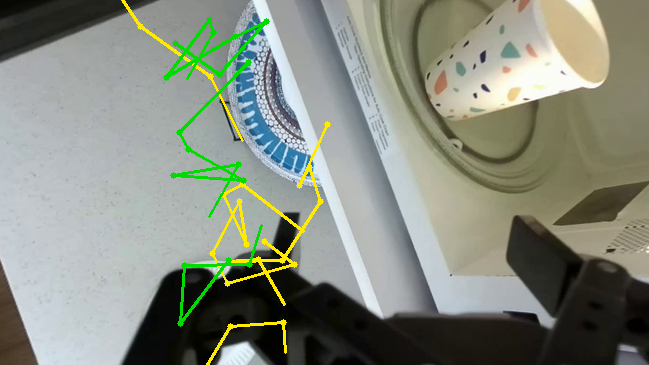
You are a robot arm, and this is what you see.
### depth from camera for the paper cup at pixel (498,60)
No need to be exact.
11 inches

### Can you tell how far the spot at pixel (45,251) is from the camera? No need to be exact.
25 inches

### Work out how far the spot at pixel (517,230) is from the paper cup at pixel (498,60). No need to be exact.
7 inches

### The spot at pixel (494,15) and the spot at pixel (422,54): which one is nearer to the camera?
the spot at pixel (494,15)

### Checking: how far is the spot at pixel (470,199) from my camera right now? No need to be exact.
14 inches

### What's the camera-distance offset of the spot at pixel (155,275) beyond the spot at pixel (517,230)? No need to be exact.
22 inches

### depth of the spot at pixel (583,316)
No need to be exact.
3 inches

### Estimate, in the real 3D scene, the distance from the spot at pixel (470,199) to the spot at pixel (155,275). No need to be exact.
23 inches

